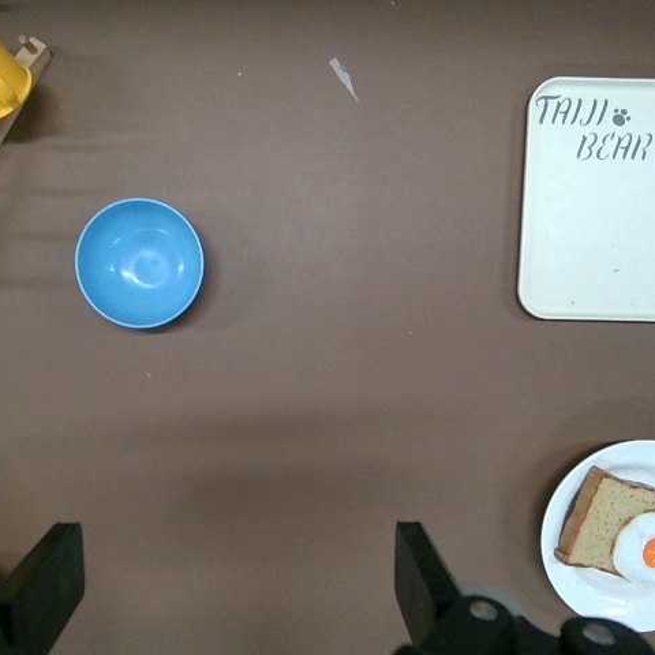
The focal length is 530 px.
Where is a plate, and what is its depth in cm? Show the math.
Pixel: (614, 194)
Edges: (612, 79), (612, 319)
Apparent span = 319 − 79 = 240 px
Physical span ≈ 26.6 cm
Distance from the camera = focal length × physical span / apparent span = 530 × 26.6 / 240 = 58.7 cm
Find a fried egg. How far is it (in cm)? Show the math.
Pixel: (654, 546)
Edges: (652, 512), (652, 584)
Apparent span = 584 − 512 = 72 px
Physical span ≈ 8.2 cm
Distance from the camera = focal length × physical span / apparent span = 530 × 8.2 / 72 = 60.4 cm
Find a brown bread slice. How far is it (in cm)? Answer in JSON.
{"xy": [607, 501], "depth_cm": 57.6}
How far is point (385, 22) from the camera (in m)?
0.578
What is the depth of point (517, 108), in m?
0.583
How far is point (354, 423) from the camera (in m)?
0.608
